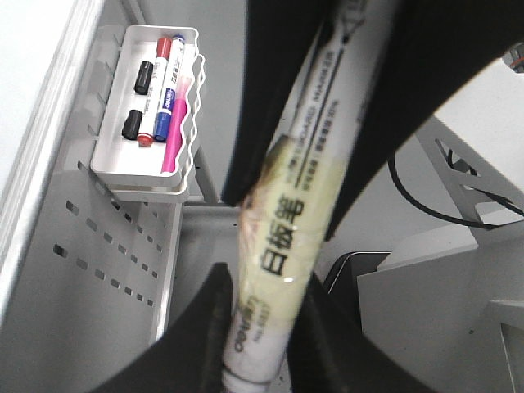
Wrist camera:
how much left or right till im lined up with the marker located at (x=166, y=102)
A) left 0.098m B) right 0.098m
A)
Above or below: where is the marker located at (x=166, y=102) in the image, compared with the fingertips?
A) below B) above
B)
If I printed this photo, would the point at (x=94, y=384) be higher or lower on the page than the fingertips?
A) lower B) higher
A)
